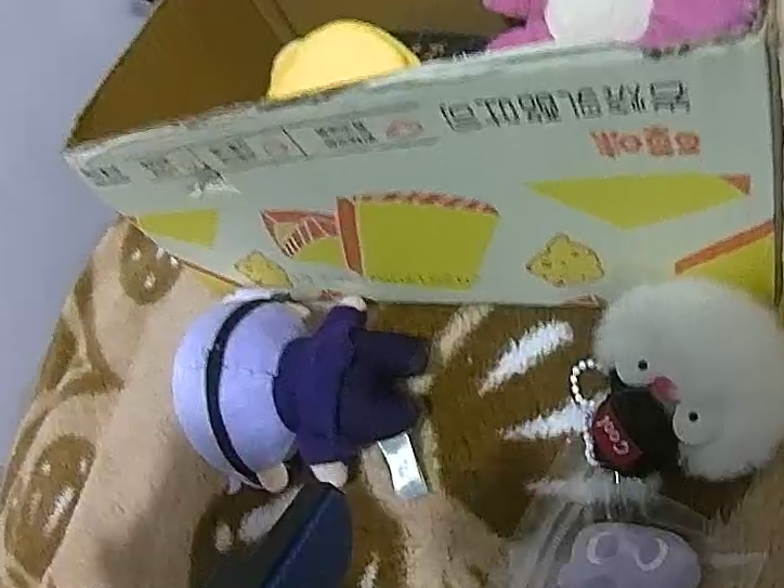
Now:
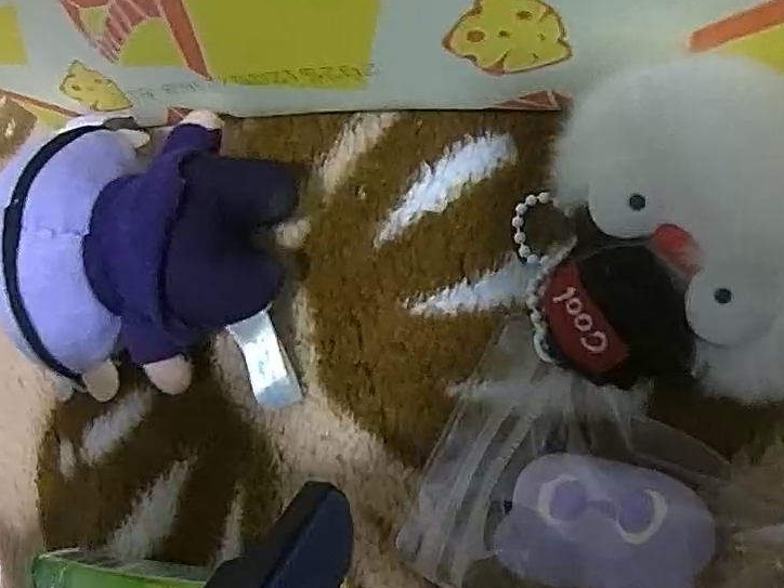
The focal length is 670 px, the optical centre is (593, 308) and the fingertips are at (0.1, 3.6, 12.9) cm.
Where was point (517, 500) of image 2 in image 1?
[574, 552]
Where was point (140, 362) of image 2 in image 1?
[309, 464]
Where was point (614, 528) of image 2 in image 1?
[635, 562]
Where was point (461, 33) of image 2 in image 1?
[538, 262]
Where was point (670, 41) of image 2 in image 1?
[662, 267]
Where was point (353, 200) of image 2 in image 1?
[463, 363]
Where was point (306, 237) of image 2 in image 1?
[431, 387]
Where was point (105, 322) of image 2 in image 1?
[284, 436]
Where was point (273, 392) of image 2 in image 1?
[409, 488]
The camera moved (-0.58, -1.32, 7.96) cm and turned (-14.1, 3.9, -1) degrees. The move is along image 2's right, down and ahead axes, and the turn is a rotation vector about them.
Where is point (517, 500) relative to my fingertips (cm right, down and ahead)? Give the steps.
In image 1: (574, 552)
Lens distortion: too large to triangulate
Depth by eye ~ 12.5 cm
Right of the camera = (x - centre x) * depth / focal length = (517 - 593) * 12.5 / 670 = -1.4 cm
Down from the camera = (y - centre y) * depth / focal length = (500 - 308) * 12.5 / 670 = 3.6 cm
Offset = (right, down, depth) - fingertips = (-1.4, 3.6, 12.5) - (0.1, 3.6, 12.9) = (-1.5, 0.0, -0.4) cm
Between the fingers? yes
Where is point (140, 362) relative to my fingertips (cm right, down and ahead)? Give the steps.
In image 1: (309, 464)
Lens distortion: too large to triangulate
Depth by eye ~ 13.2 cm
Right of the camera ~ -10.8 cm
Down from the camera ~ 1.3 cm
Offset = (right, down, depth) - fingertips = (-10.8, 1.3, 13.2) - (0.1, 3.6, 12.9) = (-10.9, -2.3, 0.3) cm
Between the fingers? no
